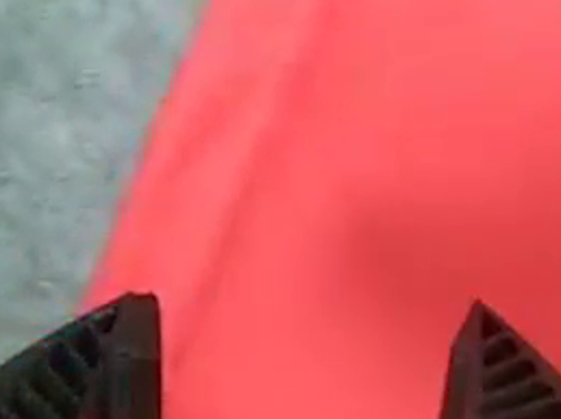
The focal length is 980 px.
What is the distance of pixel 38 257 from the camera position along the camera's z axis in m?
0.175

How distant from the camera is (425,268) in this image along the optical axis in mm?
170

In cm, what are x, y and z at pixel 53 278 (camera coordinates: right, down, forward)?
(-4.1, 1.3, 17.5)

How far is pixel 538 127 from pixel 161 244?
0.068 metres

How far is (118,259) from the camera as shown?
17.4 cm

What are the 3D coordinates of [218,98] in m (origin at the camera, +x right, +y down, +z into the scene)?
(-0.011, -0.019, 0.171)

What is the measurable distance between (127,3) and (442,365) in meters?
0.084

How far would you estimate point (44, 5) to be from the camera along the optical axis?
0.563 feet

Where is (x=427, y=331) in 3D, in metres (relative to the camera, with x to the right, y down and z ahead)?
(0.025, 0.021, 0.171)

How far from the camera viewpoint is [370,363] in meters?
0.172

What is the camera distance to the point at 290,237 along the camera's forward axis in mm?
171

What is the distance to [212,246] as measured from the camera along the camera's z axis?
0.173 m

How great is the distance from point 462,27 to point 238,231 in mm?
52

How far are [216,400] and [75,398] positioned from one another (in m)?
0.064

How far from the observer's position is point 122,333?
124 millimetres

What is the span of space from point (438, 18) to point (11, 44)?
75 mm

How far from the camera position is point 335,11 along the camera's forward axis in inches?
6.64
